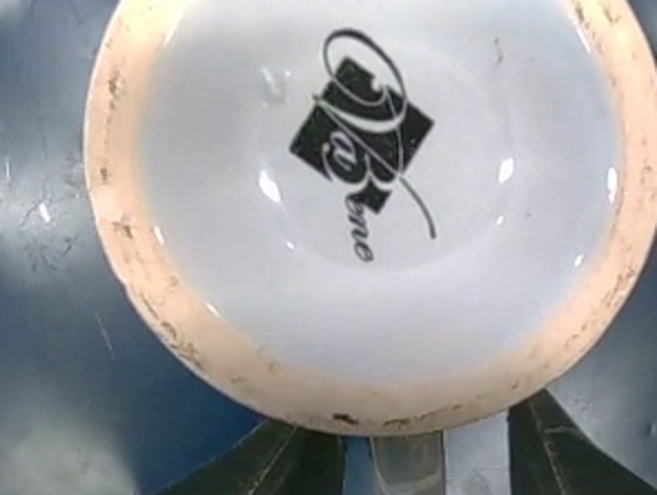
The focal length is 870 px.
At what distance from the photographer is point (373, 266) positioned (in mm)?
100

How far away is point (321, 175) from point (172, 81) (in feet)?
0.061

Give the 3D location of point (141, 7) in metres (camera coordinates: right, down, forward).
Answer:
(-0.019, -0.025, 0.098)

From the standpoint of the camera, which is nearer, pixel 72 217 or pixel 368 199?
pixel 368 199

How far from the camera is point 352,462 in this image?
0.659ft

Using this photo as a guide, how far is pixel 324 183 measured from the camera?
10.0 cm

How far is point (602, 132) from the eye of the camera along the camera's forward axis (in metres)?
0.096

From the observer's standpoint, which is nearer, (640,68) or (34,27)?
(640,68)

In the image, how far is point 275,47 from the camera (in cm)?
9.8

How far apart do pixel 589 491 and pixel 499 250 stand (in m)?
0.028

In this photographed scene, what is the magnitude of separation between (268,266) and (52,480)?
12.8 centimetres

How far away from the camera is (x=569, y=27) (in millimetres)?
95

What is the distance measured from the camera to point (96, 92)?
0.331 ft

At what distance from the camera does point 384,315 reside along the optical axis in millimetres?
99

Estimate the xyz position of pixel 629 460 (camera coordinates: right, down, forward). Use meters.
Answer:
(0.072, 0.051, 0.198)

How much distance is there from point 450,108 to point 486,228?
0.046 ft

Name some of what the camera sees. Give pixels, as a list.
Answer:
- small handle (406, 471)
